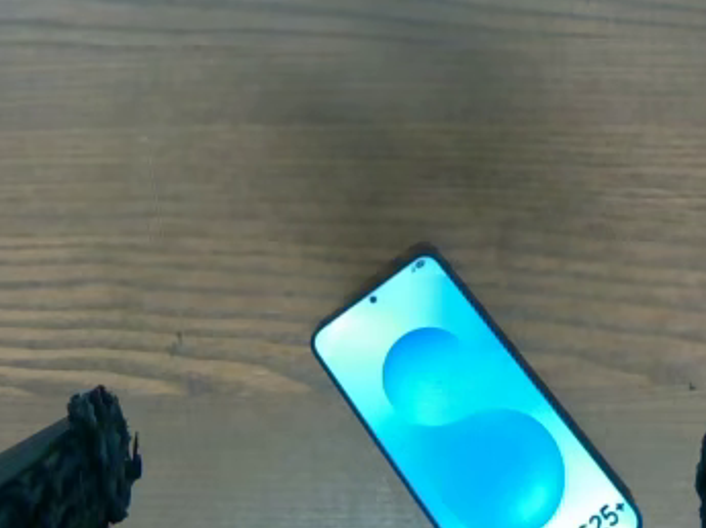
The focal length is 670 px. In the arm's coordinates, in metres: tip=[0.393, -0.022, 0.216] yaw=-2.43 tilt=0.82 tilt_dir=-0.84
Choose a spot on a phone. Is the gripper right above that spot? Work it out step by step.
Phone: at (520, 494)
Going straight down, the gripper lands at: (420, 464)
Offset right in the image ≈ 0.043 m
Offset up in the image ≈ -0.012 m
Image right, in the arm's axes = (cos(yaw), sin(yaw)) = (cos(-2.43), sin(-2.43)) = (-0.757, -0.653)
Image up, in the arm's axes = (-sin(yaw), cos(yaw)) = (0.653, -0.757)
Move = offset right * image right + offset up * image up = 0.043 * (-0.757, -0.653) + (-0.012) * (0.653, -0.757) = (-0.040, -0.019) m
Target = tip + move = (0.393, -0.022) + (-0.040, -0.019) = (0.353, -0.041) m
Distance to move = sqrt((-0.040)^2 + (-0.019)^2) = 0.044 m
Lined up (within 0.02 m)? 0.044 >= 0.02, so no
